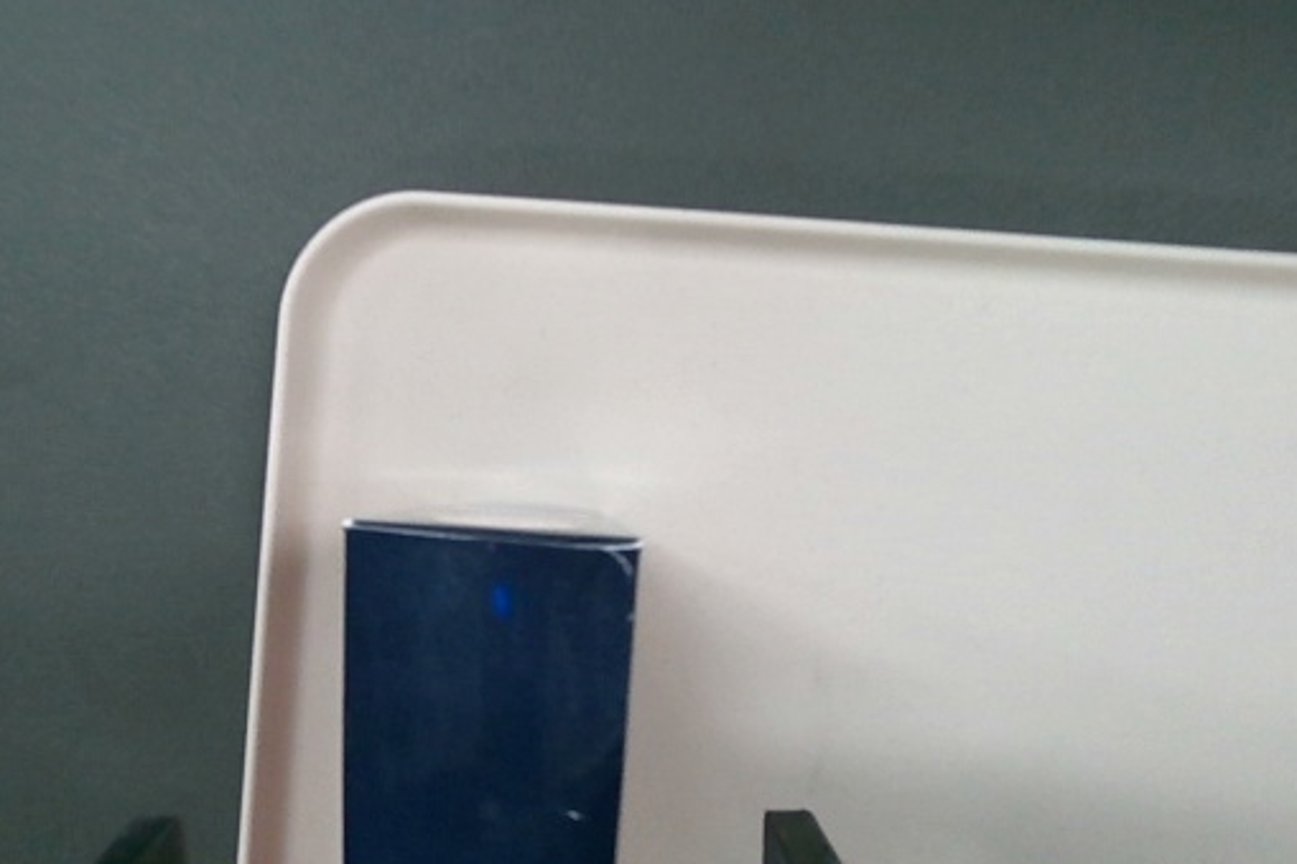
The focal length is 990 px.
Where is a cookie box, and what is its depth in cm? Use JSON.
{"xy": [485, 788], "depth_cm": 20.1}
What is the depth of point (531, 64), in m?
0.254
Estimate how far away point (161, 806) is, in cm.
26.3
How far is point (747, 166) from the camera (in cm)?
25.0
